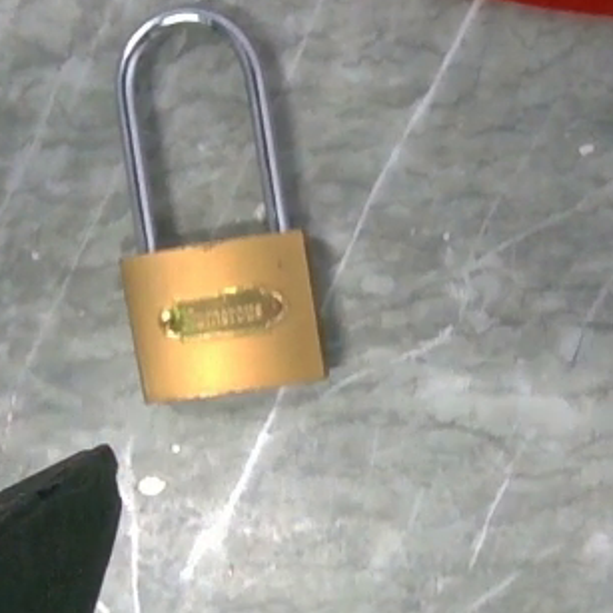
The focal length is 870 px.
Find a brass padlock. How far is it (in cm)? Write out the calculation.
Position in the image: (218, 294)
Endpoints: (173, 11), (235, 391)
Span in pixels = √((235 - 173)² + (391 - 11)²) = 385 px
Real span ≈ 11.6 cm
Depth = focal length · real span / span in pixels = 870 · 11.6 / 385 = 26.2 cm
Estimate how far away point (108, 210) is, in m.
0.270
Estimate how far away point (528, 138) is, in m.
0.257
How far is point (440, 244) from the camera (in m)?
0.263
